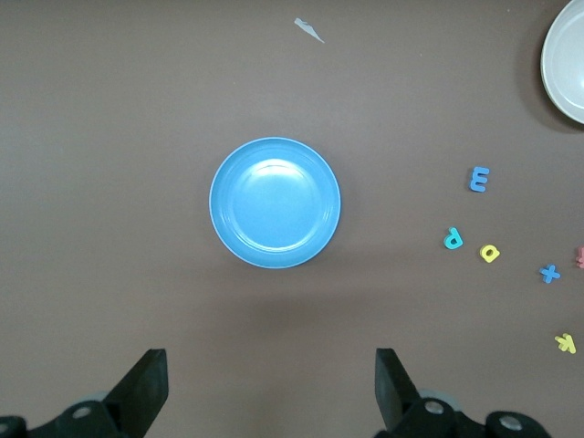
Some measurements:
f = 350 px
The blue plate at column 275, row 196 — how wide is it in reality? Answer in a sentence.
The real width of the blue plate at column 275, row 196 is roughly 19.6 centimeters.
